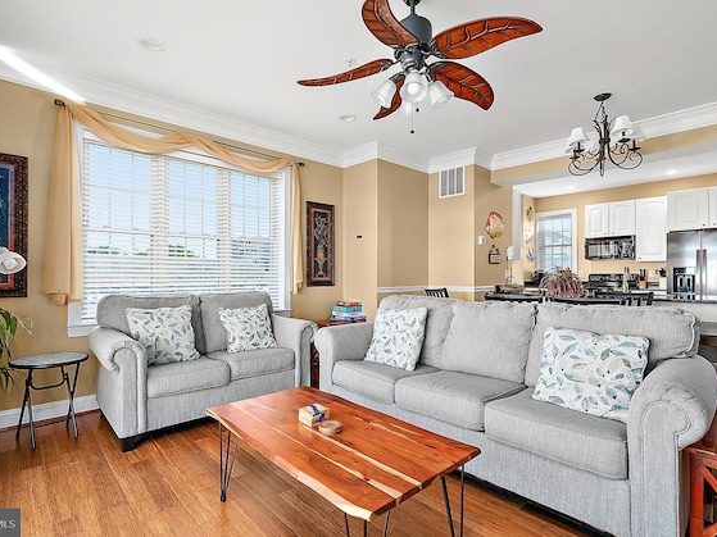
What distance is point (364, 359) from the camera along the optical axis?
3164 millimetres

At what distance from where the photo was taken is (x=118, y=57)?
294 centimetres

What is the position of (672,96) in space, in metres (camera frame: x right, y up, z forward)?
(2.81, 1.54, 3.75)

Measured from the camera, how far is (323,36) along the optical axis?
2.74 m

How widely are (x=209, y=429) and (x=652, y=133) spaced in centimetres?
510

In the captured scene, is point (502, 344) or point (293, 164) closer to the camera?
point (502, 344)

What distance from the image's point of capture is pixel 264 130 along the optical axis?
4480 millimetres

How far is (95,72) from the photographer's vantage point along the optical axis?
317 centimetres

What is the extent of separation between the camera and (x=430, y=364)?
301 cm

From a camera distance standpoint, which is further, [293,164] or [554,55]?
[293,164]

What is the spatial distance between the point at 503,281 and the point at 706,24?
382 cm

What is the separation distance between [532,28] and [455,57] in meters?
0.44

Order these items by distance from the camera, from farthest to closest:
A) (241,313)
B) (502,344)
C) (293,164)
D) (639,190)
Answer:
(639,190), (293,164), (241,313), (502,344)

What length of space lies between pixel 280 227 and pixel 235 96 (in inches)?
61.6

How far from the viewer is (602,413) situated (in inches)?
76.5

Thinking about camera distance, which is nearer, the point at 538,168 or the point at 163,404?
the point at 163,404

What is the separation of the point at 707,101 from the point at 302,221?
13.7 feet

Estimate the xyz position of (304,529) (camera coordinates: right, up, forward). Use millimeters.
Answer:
(-247, -1190, 1836)

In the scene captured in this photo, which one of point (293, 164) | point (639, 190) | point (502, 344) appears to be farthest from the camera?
point (639, 190)

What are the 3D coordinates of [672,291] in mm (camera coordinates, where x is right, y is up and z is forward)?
(4974, -368, 6630)

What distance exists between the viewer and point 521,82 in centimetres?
345

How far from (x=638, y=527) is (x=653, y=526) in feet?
0.19

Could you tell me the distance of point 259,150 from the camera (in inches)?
180
